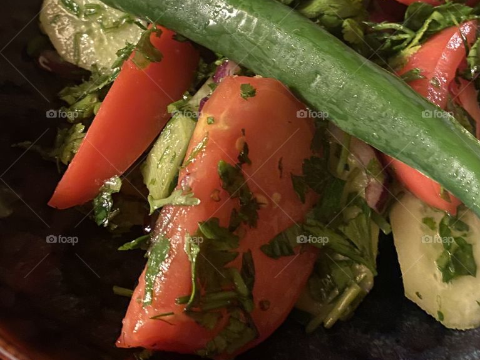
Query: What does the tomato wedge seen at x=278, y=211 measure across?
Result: 3.4 centimetres
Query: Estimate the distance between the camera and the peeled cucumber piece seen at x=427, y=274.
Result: 17.2 centimetres
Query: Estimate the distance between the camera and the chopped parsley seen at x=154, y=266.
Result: 15.9 centimetres
